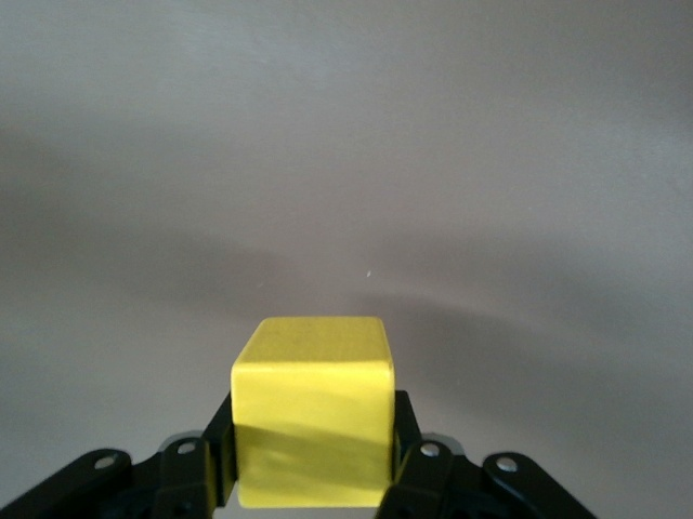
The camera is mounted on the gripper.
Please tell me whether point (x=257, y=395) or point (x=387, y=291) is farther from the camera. point (x=387, y=291)
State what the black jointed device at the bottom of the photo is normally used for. It is normally used for gripping and holding objects.
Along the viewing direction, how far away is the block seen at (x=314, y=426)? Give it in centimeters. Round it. about 13 cm
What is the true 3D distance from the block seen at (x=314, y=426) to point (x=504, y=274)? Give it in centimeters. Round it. about 20 cm
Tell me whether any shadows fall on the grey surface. Yes, there are soft shadows on it.
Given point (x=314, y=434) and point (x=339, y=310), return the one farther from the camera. point (x=339, y=310)
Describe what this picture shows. A yellow block with rounded edges sits between the black fingers of a gripper, in front of a plain grey surface with soft shadows.
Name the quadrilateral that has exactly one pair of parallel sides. A trapezoid (or trapezium)
